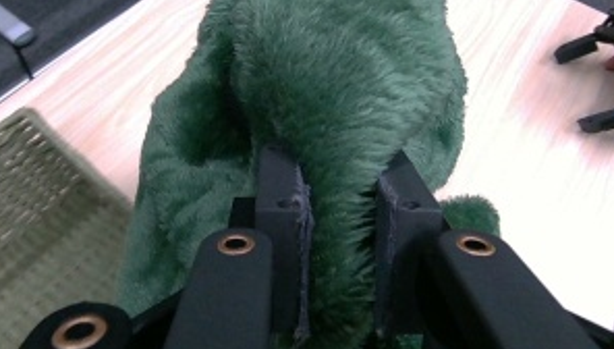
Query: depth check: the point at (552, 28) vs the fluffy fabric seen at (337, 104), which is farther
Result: The point at (552, 28) lies farther out.
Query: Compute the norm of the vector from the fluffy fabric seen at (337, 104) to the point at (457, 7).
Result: Best guess: 53.1 cm.
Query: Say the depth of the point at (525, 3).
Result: Somewhere near 55.9 cm.
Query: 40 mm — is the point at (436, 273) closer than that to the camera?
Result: No
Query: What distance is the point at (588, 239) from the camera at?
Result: Depth: 42.1 cm.
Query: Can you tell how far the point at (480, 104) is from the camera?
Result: It's 48.2 cm away.
